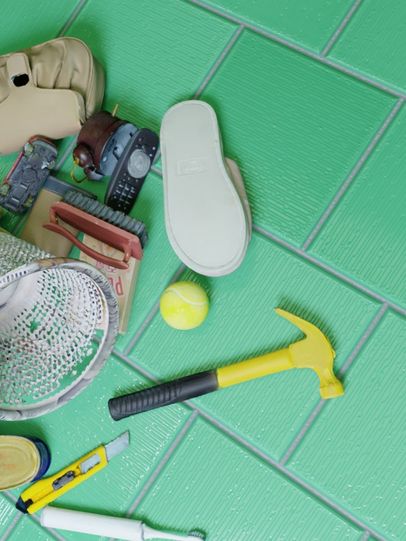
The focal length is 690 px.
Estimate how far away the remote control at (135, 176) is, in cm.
98.5
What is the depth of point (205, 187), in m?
0.919
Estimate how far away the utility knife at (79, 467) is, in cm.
94.1
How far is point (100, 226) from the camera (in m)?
0.913
